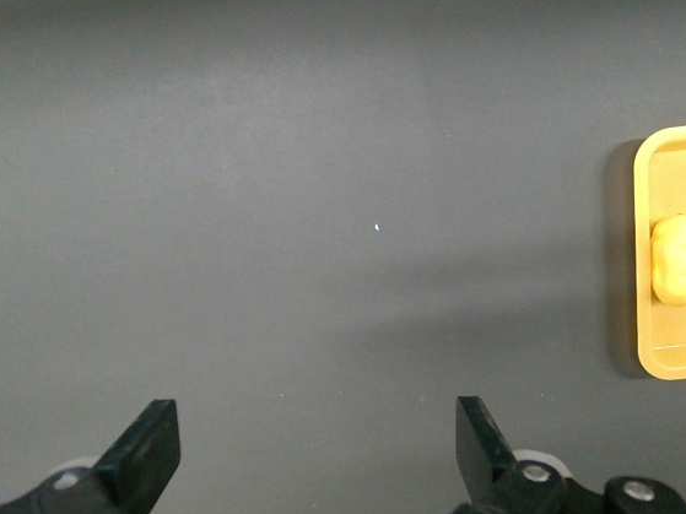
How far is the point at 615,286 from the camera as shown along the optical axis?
0.515 m

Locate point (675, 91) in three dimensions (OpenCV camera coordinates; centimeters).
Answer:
(34.2, -17.0, 47.8)

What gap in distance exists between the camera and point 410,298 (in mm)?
524

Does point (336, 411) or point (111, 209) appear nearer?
point (111, 209)

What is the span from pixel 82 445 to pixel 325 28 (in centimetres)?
54.8

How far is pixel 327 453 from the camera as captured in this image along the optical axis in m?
0.559

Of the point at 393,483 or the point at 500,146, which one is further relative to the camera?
the point at 393,483

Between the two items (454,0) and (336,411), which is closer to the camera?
(454,0)

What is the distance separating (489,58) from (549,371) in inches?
13.65

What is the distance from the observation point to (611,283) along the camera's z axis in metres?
0.515

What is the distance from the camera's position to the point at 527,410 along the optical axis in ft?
1.782

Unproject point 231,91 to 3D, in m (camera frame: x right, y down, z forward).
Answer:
(-0.116, -0.172, 0.490)

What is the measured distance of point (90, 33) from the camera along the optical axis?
0.484 m

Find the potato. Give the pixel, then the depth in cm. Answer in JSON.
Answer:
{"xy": [685, 260], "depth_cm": 45.3}

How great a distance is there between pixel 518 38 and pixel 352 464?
502 mm

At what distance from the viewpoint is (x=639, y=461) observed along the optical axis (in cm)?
55.0

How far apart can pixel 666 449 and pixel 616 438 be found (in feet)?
0.199

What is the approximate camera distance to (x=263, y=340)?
53.7 centimetres
